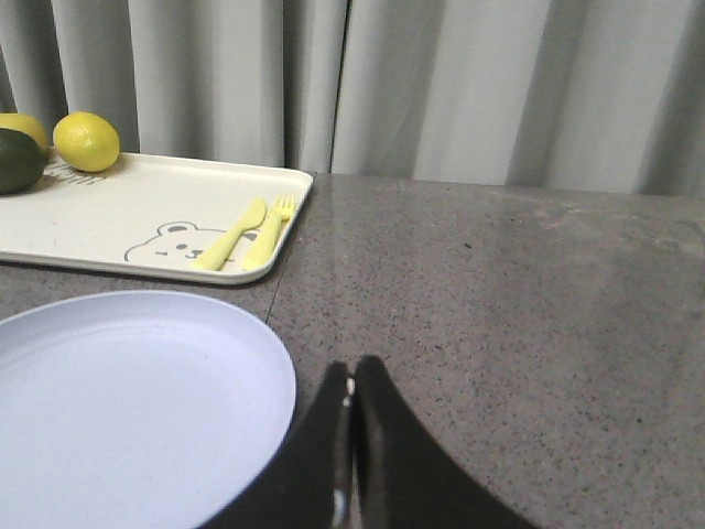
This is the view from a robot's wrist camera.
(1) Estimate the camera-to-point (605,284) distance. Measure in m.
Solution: Estimated at 0.487 meters.
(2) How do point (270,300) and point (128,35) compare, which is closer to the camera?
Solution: Closer: point (270,300)
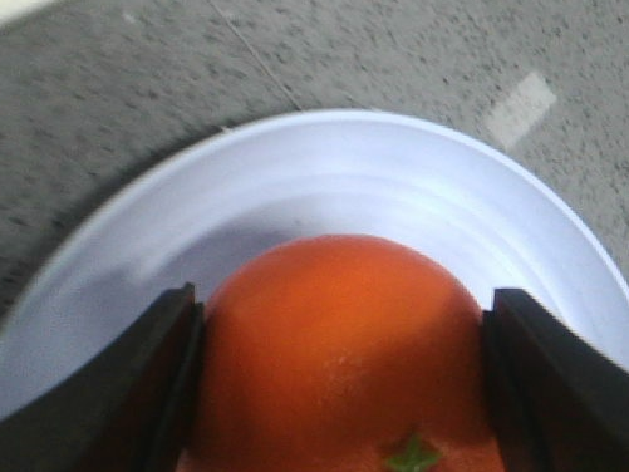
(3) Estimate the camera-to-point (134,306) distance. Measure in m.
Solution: Estimated at 0.165 meters.
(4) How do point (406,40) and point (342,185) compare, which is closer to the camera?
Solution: Closer: point (342,185)
